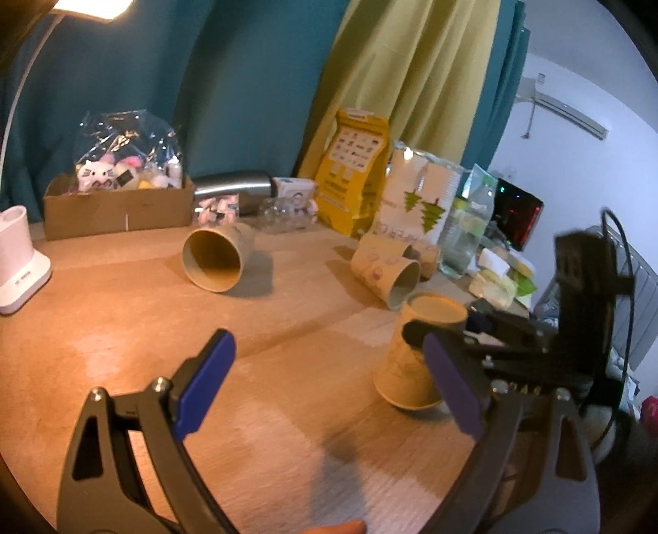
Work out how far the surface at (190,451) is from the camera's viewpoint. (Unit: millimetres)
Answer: 113
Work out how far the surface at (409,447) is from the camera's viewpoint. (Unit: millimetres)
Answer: 163
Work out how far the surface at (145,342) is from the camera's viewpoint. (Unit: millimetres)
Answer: 169
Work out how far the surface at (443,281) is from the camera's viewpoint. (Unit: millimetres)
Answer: 476
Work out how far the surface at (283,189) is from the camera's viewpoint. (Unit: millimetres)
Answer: 494
